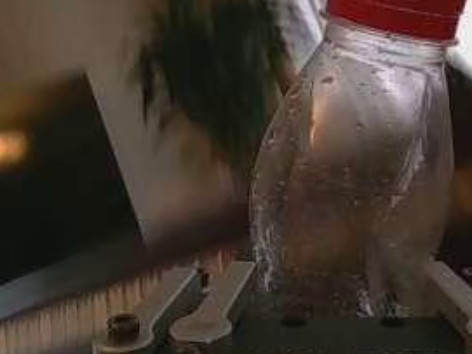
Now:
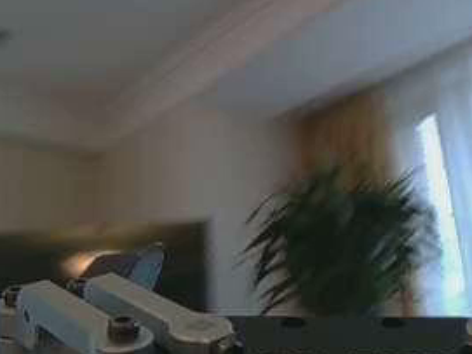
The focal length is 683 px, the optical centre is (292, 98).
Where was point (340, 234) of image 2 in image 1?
[210, 45]
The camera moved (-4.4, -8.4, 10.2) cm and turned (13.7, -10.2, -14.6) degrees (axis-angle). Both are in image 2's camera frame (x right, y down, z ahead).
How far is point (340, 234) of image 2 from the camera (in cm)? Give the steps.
Same point in image 1: (210, 45)
Lens distortion: small
With the camera's turn undone = (210, 45) rotated by (-13.7, 10.2, 14.6) degrees = (326, 204)
Shift in y = 204 - 234 = -30 px
Pixels from centre = 204 - 98 = 106 px
Depth = (focal length * move down - pixels from centre * move ahead) / shift = (683 * (-8.4) - 106 * 10.2) / (-30) = (-5737.2 - 1081.2) / (-30) = -6818.4 / (-30) = 227.3 cm
